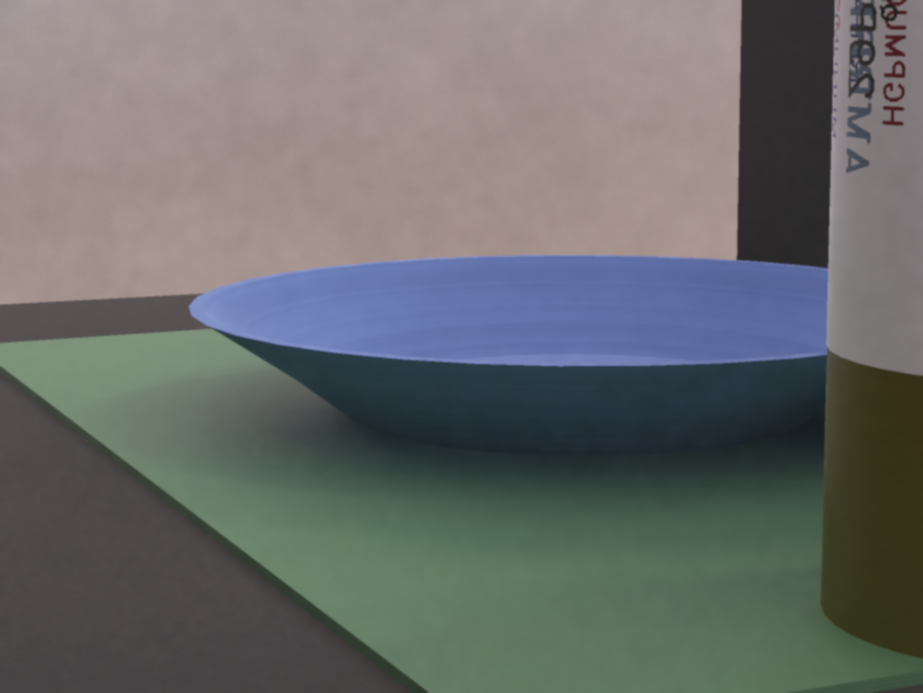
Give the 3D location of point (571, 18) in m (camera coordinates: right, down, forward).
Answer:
(0.050, -0.148, 0.938)

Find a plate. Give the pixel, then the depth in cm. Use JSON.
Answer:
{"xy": [546, 329], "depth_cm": 53.1}

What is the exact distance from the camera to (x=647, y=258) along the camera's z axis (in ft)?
1.802

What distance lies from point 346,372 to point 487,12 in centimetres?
53.6

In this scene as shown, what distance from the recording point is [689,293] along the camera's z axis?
535 millimetres

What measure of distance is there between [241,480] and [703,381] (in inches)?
3.57

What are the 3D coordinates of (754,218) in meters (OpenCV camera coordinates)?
(0.098, -0.043, 0.695)

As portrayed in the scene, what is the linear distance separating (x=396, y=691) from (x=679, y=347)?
247 millimetres

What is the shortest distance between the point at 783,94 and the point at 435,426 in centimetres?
28.4

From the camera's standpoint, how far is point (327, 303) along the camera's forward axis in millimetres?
514

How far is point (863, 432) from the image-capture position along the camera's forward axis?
11.63 inches

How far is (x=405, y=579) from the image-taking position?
33.2 cm

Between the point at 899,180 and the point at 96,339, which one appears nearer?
the point at 899,180

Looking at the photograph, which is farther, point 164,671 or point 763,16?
point 763,16

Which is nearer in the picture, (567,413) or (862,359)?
(862,359)

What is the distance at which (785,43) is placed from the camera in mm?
663

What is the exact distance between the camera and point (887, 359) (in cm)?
28.9

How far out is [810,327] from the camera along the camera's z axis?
0.504 metres
